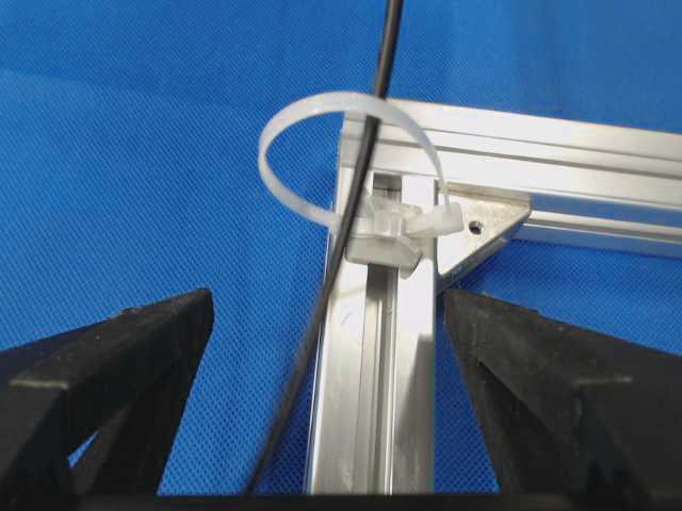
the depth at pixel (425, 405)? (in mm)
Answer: 165 millimetres
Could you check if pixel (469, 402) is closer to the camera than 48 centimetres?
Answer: yes
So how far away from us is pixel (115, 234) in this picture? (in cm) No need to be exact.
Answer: 21 centimetres
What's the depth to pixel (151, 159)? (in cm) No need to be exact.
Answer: 23 centimetres
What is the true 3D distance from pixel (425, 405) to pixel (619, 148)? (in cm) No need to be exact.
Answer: 10 centimetres
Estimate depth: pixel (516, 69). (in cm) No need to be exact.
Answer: 26 centimetres
